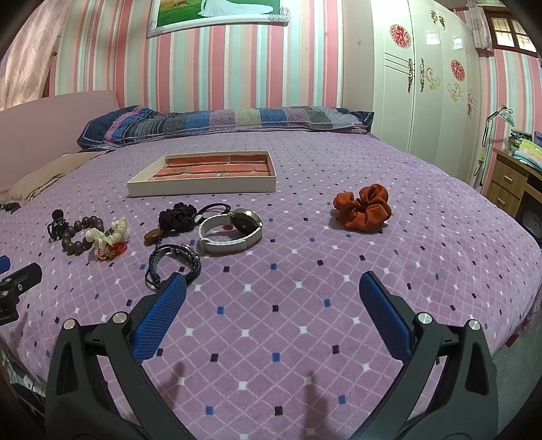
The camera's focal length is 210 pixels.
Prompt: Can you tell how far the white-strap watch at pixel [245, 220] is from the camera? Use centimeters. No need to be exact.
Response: Depth: 26 centimeters.

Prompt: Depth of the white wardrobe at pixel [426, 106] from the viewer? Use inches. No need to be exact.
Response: It's about 47 inches away.

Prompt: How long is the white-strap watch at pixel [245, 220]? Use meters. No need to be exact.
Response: Best guess, 0.08 meters.

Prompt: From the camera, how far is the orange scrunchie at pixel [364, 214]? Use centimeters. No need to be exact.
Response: 28 centimeters, roughly.

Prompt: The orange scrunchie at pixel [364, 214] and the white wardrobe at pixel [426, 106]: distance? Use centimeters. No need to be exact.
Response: It's about 174 centimeters.

